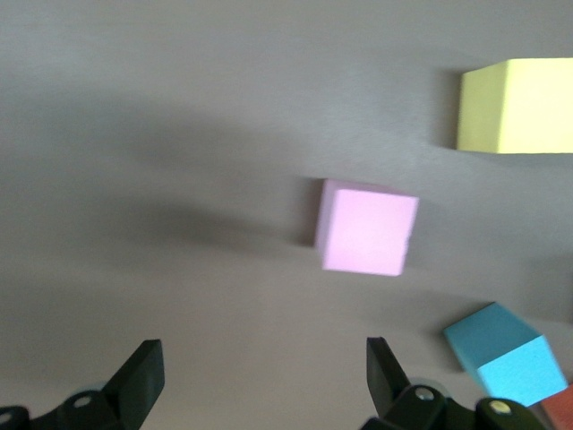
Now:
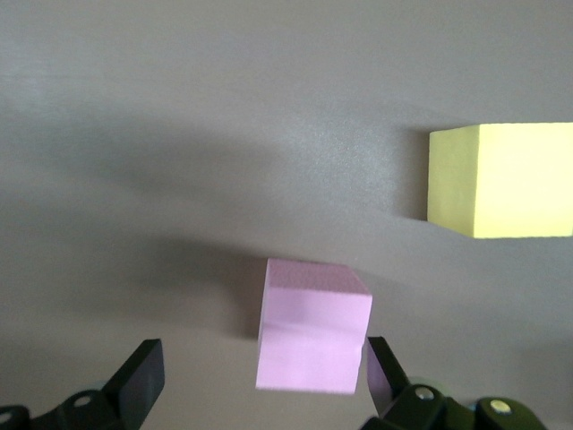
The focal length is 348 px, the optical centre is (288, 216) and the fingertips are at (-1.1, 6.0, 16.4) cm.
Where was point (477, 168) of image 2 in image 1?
[505, 96]
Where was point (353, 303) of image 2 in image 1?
[401, 203]
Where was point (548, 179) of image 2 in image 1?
[563, 105]
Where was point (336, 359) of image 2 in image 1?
[386, 248]
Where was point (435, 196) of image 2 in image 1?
[466, 125]
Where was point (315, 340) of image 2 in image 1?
[371, 233]
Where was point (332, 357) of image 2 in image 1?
[385, 247]
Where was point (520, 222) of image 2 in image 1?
[536, 141]
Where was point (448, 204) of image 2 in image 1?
[478, 130]
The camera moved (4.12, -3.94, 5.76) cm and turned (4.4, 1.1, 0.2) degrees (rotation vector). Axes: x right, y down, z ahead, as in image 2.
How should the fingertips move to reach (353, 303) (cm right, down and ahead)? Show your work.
Match in image 1: (401, 203)
Lens distortion: small
Without the rotation = (401, 203) rotated by (-4.4, -1.1, -0.2) degrees = (394, 229)
Disparity in y = 229 − 303 = -74 px
Pixels from centre = 229 − 216 = 13 px
Depth = (focal length × move down − pixels from centre × move ahead) / disparity = (348 × (-3.94) − 13 × 5.76) / (-74) = (-1371.12 − 74.88) / (-74) = -1446 / (-74) = 19.5 cm
Right of the camera = (x − centre x) × depth / focal length = (353 − 288) × 19.5 / 348 = 3.6 cm
Down from the camera = (y − centre y) × depth / focal length = (303 − 216) × 19.5 / 348 = 4.9 cm
From the fingertips = (right, down, depth) − fingertips = (3.6, 4.9, 19.5) − (-1.1, 6.0, 16.4) = (4.7, -1.1, 3.1) cm
Between the fingers? no
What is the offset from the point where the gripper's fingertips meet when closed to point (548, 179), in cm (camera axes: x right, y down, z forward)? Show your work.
Match in image 1: (563, 105)
Lens distortion: small
Without the rotation = (563, 105) rotated by (-4.4, -1.1, -0.2) degrees = (546, 134)
Disparity in y = 134 − 179 = -45 px
Pixels from centre = 134 − 216 = -82 px
Depth = (focal length × move down − pixels from centre × move ahead) / disparity = (348 × (-3.94) − (-82) × 5.76) / (-45) = (-1371.12 − (-472.32)) / (-45) = -898.8 / (-45) = 20.0 cm
Right of the camera ≈ 15.1 cm
Down from the camera ≈ -2.1 cm
From the fingertips = (right, down, depth) − fingertips = (15.1, -2.1, 20.0) − (-1.1, 6.0, 16.4) = (16.2, -8.1, 3.6) cm
Between the fingers? no
